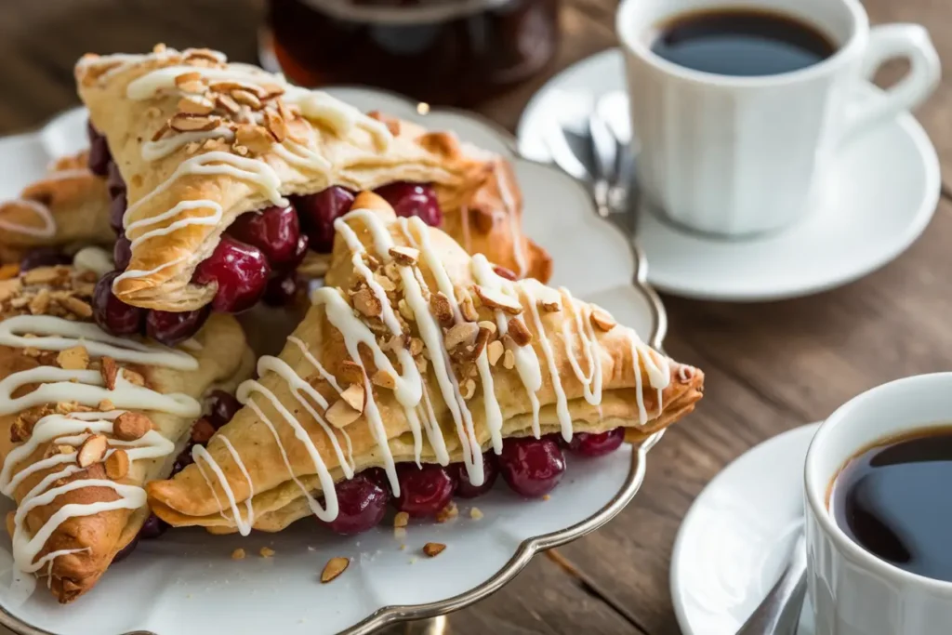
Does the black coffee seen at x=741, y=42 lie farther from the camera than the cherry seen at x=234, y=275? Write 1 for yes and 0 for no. 1
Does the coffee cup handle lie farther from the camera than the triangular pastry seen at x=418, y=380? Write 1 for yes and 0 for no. 1
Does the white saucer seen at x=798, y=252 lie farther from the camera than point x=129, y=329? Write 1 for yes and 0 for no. 1
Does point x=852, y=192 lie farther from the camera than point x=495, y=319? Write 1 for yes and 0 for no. 1
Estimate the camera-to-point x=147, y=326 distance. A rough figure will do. 45 cm
